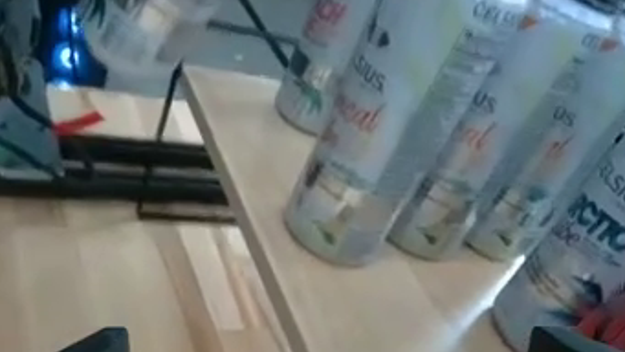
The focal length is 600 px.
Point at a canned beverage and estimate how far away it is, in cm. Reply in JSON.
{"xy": [449, 13], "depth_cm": 23.1}
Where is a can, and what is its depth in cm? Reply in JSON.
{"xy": [565, 33], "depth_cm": 26.1}
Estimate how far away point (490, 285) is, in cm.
35.3
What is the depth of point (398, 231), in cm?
34.2
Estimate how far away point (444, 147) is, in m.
0.308
